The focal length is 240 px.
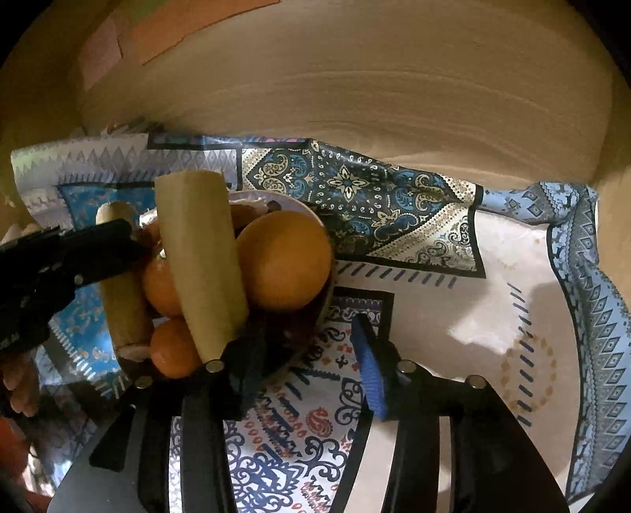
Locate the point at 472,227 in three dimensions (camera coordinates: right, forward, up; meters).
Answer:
(0.150, 0.185, 0.031)

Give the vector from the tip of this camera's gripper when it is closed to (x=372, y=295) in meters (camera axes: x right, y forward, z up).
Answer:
(0.041, 0.027, 0.014)

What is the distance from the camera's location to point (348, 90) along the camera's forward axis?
17.2 centimetres

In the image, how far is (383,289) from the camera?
0.16m

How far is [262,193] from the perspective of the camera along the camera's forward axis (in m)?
0.22

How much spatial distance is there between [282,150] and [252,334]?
0.19 meters

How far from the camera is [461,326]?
13.0cm

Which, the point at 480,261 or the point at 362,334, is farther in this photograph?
the point at 480,261

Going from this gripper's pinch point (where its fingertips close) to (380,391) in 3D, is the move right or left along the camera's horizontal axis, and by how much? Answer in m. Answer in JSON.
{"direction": "right", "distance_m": 0.022}

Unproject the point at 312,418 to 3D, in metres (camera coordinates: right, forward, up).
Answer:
(0.002, 0.113, -0.086)

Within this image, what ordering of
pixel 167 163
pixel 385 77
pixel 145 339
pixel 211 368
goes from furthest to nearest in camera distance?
pixel 167 163
pixel 385 77
pixel 145 339
pixel 211 368

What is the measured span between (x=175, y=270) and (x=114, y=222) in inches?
1.92

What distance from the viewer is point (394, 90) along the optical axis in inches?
6.22

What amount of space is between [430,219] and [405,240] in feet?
0.12

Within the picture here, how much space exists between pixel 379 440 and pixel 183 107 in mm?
365

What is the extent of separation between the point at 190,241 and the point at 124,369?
0.401 ft

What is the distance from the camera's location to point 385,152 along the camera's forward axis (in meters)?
0.21

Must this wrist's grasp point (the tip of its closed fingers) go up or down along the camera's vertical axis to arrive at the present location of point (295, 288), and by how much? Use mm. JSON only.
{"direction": "up", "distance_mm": 23}

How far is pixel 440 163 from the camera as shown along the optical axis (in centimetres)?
19.4

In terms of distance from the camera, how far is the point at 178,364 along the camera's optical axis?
0.11 metres

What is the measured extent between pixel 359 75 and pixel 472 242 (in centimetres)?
17.4

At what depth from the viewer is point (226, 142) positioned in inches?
9.41

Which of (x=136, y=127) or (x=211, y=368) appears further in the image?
(x=136, y=127)

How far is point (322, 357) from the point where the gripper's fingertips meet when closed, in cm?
2.2

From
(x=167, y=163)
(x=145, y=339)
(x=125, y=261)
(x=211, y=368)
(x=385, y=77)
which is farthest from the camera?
(x=167, y=163)

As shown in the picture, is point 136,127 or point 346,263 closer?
point 346,263

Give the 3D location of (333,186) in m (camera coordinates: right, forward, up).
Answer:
(0.024, 0.230, 0.073)
